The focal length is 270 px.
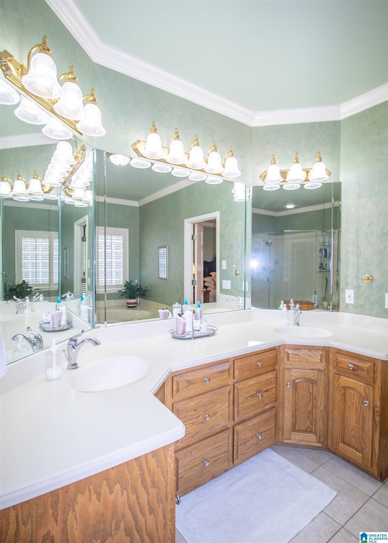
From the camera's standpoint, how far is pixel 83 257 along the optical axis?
5.31 ft

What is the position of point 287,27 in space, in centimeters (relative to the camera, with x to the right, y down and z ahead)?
(56, -146, 159)

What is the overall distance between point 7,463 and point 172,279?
1.45m

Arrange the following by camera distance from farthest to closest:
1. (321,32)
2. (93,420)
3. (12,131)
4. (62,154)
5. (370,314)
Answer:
1. (370,314)
2. (321,32)
3. (62,154)
4. (12,131)
5. (93,420)

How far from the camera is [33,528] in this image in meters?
0.67

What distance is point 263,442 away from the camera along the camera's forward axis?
1.86 metres

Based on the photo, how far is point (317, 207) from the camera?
249 cm

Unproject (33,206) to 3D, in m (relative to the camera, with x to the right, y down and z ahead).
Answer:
(-0.70, -0.28, 1.17)

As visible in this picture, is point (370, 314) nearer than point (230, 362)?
No

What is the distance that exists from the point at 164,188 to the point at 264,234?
108 centimetres

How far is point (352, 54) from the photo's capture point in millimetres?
1801

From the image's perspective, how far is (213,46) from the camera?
5.62 ft

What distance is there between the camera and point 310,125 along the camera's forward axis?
2.46 metres

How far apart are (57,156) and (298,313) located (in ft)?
6.84

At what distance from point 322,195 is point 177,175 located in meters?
1.38

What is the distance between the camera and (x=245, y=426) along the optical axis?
68.4 inches

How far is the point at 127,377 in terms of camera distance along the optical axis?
1.45 meters

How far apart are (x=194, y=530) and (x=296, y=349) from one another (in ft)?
3.90

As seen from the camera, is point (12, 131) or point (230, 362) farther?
point (230, 362)

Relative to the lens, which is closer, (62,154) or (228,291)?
(62,154)

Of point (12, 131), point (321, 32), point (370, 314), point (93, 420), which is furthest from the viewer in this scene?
point (370, 314)

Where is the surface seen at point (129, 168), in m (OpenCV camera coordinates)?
(-0.45, -0.72, 1.86)

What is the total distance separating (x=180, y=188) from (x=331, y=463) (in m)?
2.26
